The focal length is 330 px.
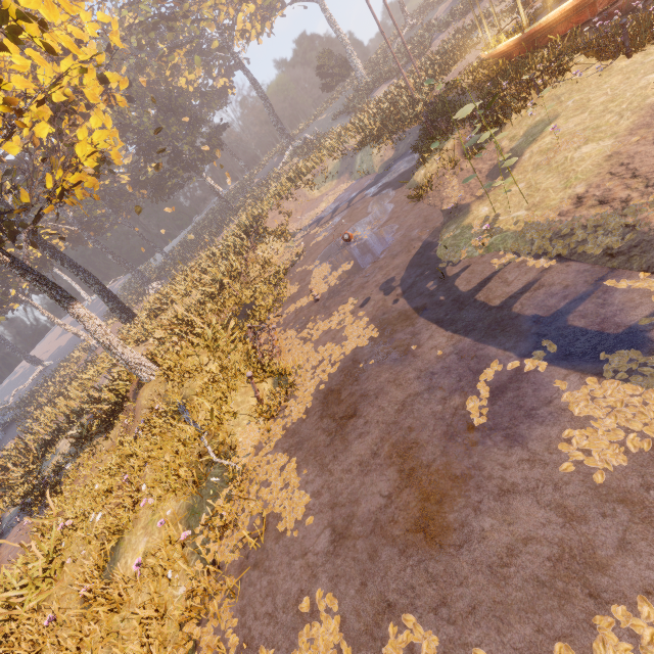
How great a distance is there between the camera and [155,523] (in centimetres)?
696

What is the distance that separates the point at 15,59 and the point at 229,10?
43.8m

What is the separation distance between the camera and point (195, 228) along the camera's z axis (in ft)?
189

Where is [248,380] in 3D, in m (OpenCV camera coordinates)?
(-2.11, 1.45, 8.81)

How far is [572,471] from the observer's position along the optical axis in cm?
352

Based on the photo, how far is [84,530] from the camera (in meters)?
8.18

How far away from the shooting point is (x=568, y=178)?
665 centimetres

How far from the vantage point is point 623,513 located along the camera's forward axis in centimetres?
305

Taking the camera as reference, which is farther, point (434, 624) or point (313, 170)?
point (313, 170)

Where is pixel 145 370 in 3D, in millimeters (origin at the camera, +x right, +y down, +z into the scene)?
(-6604, 1581, 11906)

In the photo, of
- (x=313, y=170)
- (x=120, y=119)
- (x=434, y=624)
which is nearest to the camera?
(x=434, y=624)

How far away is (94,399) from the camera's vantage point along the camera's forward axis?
17484 millimetres

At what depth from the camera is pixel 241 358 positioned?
32.7ft

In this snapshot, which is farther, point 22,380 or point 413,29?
point 22,380

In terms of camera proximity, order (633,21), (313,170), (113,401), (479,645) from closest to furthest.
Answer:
(479,645), (633,21), (113,401), (313,170)

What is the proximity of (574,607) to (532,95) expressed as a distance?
1281 centimetres

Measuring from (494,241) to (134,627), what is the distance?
9.99m

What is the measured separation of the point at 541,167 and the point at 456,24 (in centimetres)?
3485

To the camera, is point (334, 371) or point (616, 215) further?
point (334, 371)

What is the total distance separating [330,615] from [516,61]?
735 inches

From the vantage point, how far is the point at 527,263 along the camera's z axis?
620 centimetres

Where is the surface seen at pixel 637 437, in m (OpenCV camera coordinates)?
(3.21, 1.15, 3.38)

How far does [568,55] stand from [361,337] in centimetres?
1123
